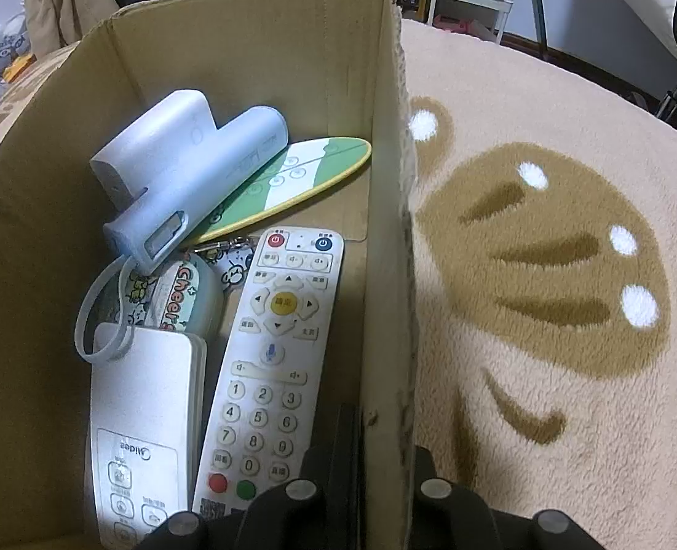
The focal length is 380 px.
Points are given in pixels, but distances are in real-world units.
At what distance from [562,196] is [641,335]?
0.102m

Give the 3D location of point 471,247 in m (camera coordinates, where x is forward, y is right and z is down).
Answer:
(0.196, 0.071, -0.016)

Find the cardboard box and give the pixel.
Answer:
(379,155)

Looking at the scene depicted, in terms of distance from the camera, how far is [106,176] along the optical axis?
155mm

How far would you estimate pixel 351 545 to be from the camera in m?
0.062

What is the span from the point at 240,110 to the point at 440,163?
0.125 meters

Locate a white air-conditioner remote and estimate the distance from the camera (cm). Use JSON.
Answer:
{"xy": [144, 432], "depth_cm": 12.7}

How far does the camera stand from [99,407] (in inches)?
5.06

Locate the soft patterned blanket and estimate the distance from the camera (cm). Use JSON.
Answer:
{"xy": [581, 167], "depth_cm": 22.7}

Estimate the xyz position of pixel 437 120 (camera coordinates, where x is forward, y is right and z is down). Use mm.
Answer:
(245, 67, -110)

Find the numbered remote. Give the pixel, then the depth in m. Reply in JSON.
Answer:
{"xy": [267, 364], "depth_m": 0.151}

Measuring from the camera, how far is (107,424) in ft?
0.418

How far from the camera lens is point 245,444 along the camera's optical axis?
0.133 metres

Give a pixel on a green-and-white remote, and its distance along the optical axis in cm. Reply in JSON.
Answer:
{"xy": [305, 174], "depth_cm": 19.8}

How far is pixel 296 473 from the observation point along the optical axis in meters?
0.128

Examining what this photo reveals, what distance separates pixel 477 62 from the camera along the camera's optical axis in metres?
0.294

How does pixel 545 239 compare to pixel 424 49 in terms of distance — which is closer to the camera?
pixel 545 239

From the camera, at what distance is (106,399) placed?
0.423 feet

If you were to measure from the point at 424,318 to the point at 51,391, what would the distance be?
0.595ft

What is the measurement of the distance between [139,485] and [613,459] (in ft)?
0.739

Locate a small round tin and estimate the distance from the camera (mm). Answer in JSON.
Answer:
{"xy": [185, 297], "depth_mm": 158}
